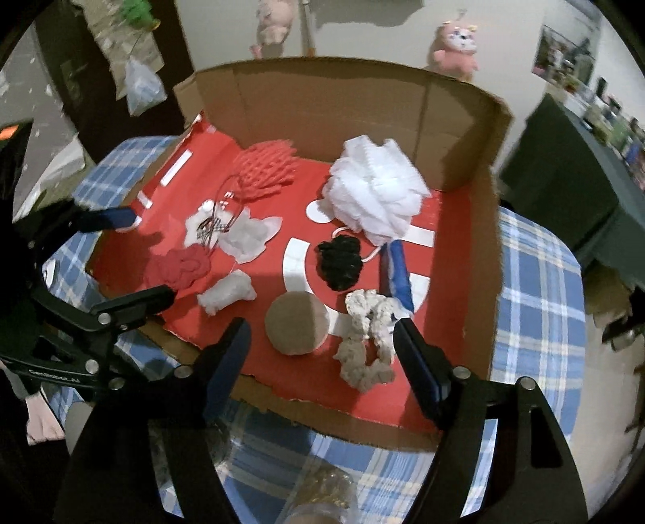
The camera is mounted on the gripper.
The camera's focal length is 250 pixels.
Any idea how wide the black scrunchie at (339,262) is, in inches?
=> Approx. 1.5 in.
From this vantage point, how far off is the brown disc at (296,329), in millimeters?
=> Approx. 192 mm.
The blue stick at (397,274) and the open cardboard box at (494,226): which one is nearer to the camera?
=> The open cardboard box.
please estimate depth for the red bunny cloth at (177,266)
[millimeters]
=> Approx. 206 mm.
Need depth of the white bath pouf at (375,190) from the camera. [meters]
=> Approx. 0.202 m.
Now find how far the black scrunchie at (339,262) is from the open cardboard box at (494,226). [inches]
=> Approx. 5.0 in.
